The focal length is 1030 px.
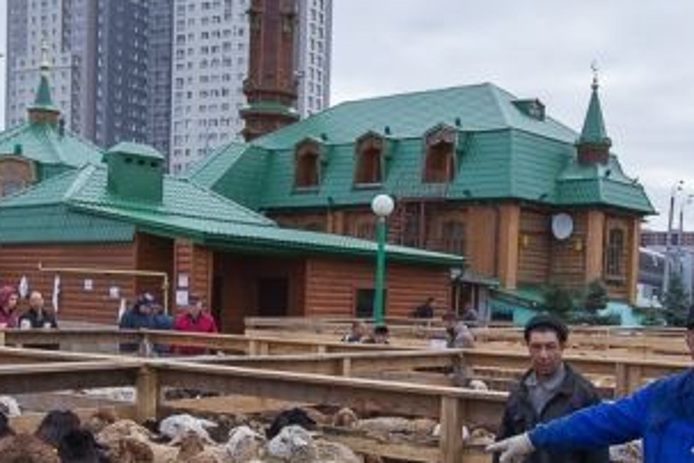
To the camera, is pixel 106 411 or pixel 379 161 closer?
pixel 106 411

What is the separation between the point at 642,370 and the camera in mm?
10539

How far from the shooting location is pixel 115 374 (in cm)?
858

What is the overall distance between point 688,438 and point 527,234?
3660cm

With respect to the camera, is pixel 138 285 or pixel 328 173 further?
pixel 328 173

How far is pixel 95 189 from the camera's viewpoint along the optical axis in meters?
31.5

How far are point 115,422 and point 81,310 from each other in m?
21.4

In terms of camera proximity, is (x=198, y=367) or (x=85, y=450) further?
(x=198, y=367)

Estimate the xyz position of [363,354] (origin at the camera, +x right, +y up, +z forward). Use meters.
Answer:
(0.16, -1.18, 9.84)

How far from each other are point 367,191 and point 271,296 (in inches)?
433

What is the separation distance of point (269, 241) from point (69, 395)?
18241 mm

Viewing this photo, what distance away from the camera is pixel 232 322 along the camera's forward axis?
3158cm

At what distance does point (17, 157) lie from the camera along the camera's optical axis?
38.3 meters

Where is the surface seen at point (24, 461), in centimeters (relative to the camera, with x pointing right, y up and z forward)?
(-206, -148, 665)

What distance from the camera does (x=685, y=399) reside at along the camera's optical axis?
165 inches

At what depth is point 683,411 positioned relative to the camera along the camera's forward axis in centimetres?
417

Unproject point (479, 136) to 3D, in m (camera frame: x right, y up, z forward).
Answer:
(5.32, 3.71, 41.22)

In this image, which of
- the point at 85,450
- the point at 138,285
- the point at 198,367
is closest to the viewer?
the point at 85,450

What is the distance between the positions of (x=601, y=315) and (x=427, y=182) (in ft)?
28.3

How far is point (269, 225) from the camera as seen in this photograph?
33.2 meters

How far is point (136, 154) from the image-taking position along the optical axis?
31.1 m

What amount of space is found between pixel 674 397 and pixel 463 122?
38.6 m

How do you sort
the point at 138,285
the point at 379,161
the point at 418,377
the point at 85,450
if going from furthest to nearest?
1. the point at 379,161
2. the point at 138,285
3. the point at 418,377
4. the point at 85,450
